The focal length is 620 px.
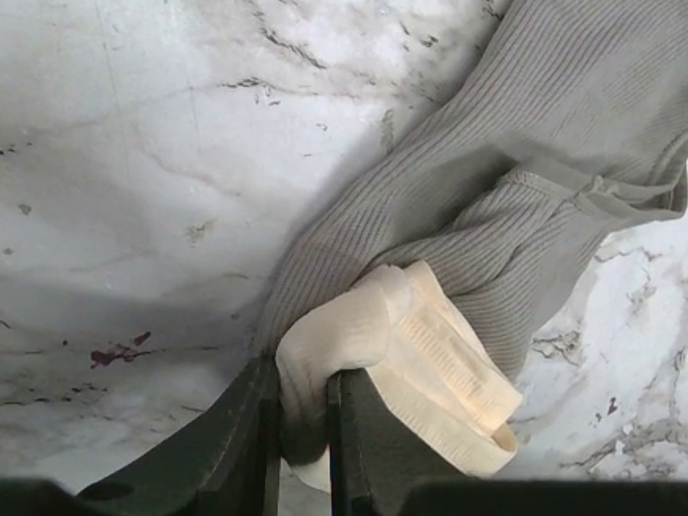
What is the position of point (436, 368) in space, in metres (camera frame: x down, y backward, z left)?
(0.028, -0.156, -0.023)

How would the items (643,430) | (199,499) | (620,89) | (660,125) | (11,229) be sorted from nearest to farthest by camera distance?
(199,499) < (11,229) < (620,89) < (660,125) < (643,430)

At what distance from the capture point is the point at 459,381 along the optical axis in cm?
15.8

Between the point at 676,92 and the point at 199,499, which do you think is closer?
the point at 199,499

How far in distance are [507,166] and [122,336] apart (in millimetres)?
111

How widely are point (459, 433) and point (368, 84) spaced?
0.092 meters

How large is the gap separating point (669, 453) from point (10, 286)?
12.94 inches

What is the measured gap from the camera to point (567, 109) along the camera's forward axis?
0.578 ft

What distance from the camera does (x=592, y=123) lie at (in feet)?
0.611

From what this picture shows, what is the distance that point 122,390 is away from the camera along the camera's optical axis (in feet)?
0.483

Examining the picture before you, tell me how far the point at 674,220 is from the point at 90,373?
0.730ft

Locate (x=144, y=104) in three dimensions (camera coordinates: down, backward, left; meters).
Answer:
(-0.031, -0.129, 0.041)

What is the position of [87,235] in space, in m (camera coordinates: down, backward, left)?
(-0.005, -0.131, 0.055)

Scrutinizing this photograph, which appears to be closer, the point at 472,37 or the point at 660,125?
the point at 472,37

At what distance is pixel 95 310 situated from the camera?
0.137 m

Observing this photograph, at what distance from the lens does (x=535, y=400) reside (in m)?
0.241

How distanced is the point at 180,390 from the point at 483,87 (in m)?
0.110

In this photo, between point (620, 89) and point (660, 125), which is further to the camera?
point (660, 125)

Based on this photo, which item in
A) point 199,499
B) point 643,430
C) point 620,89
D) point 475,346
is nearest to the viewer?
point 199,499

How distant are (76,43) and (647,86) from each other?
163 millimetres

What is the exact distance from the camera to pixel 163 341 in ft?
0.487

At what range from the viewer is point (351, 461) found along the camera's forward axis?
8.4 cm

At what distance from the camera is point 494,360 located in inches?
7.08
